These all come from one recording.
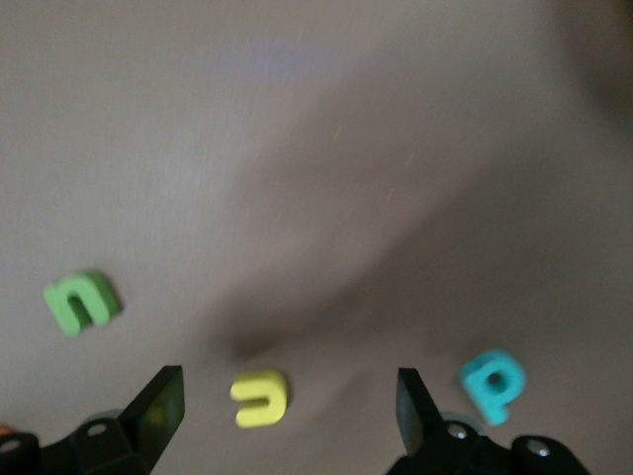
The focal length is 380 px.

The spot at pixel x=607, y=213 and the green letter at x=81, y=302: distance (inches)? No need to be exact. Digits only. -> 9
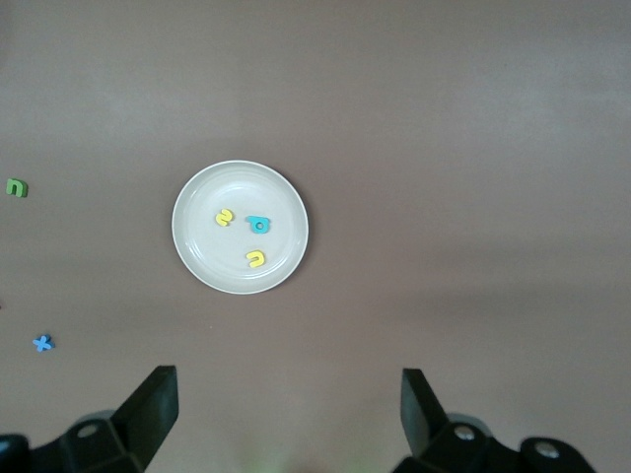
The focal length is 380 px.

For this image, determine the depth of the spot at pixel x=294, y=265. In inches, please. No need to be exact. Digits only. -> 22
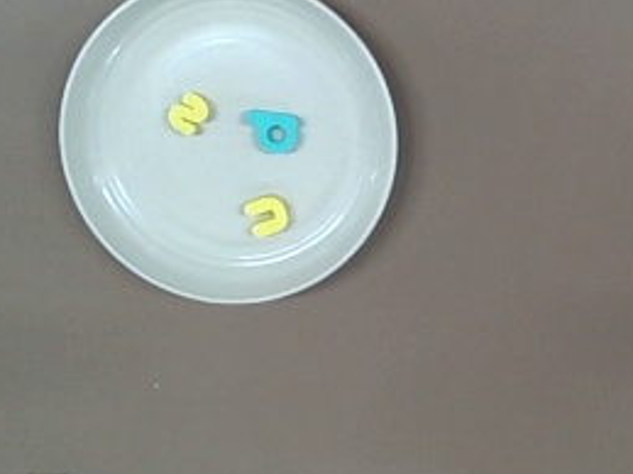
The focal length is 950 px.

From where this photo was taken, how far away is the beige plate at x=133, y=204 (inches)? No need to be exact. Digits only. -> 23
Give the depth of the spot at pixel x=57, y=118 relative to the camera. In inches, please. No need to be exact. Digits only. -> 24
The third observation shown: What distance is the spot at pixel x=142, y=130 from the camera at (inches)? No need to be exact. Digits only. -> 23
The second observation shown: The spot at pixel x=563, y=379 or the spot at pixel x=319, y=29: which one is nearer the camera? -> spot at pixel x=319, y=29
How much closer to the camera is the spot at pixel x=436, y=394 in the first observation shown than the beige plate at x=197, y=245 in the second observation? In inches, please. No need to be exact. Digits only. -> 15
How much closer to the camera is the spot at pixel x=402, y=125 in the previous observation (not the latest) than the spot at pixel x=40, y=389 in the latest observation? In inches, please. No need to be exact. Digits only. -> 4
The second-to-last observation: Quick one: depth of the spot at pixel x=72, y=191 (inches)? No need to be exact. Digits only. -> 23
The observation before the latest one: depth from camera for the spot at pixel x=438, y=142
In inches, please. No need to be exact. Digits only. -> 22
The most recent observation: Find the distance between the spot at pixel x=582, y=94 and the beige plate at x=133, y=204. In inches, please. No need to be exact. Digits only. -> 11
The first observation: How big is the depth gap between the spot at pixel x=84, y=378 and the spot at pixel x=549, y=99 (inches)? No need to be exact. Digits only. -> 1
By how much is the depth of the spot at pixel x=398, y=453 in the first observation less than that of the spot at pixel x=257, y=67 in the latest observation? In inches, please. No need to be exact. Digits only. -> 15
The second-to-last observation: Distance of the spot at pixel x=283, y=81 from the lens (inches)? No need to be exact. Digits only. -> 21
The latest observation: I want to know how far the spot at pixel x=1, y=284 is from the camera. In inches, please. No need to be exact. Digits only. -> 25
